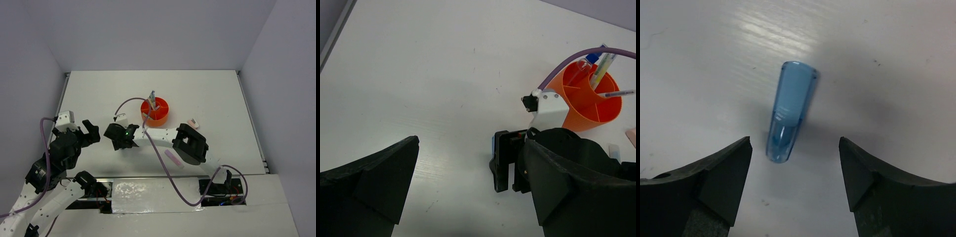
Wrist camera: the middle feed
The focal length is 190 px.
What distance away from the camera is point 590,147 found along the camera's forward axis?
159 millimetres

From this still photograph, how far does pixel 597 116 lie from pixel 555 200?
367mm

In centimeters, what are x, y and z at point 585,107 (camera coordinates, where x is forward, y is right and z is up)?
(41.7, 23.2, 2.8)

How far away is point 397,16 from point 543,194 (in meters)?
0.525

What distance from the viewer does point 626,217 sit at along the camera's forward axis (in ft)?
0.167

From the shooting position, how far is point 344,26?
427 millimetres

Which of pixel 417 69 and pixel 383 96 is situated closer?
pixel 383 96

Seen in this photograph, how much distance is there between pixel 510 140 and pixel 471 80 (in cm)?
22.7

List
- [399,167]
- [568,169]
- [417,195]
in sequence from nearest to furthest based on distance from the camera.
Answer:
[568,169]
[399,167]
[417,195]

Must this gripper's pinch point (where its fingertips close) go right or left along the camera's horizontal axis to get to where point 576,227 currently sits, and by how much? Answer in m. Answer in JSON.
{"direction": "right", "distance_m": 0.043}

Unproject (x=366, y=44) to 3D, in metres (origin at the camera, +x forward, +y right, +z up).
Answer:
(0.427, -0.248, 0.169)

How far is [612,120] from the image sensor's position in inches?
15.43

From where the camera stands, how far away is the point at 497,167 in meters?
0.292

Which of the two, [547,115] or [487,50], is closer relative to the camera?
[547,115]

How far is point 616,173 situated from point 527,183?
13.0 cm

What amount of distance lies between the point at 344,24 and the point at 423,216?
44.8cm

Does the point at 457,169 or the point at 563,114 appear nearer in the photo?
the point at 563,114

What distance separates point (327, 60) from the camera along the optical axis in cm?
39.5

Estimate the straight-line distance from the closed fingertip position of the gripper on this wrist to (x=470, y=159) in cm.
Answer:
25.2

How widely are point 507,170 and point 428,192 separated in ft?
0.518

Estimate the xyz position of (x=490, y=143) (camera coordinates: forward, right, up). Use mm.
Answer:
(415, 27, -49)

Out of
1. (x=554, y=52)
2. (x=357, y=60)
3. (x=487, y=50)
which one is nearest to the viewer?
(x=357, y=60)

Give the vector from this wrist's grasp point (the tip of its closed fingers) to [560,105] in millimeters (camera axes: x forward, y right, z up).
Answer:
(102, 113, 35)

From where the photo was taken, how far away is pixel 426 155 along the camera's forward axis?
37.7 cm

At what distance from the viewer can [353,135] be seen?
0.358 metres

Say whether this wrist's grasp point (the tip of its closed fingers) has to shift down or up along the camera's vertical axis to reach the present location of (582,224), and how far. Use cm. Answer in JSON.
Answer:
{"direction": "down", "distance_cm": 2.1}

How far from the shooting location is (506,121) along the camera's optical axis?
442 millimetres
